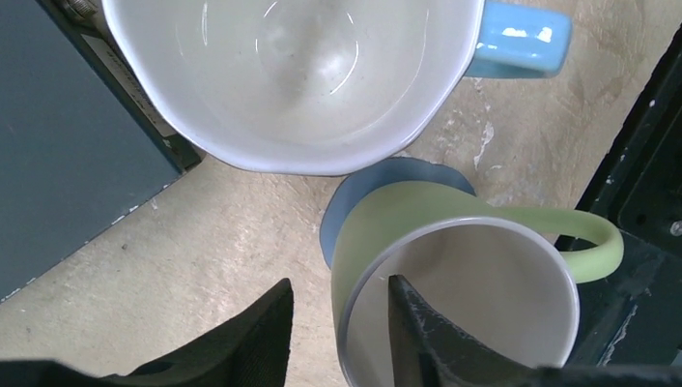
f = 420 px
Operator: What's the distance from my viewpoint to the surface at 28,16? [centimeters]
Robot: 15.6 cm.
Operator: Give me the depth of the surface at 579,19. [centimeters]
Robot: 21.2 cm.
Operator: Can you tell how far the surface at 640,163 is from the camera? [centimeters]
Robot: 22.7 cm.
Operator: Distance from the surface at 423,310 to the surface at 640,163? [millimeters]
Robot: 198 mm.
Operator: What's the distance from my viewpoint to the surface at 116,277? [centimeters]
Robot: 22.6 cm.
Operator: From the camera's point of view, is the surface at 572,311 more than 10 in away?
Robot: No.
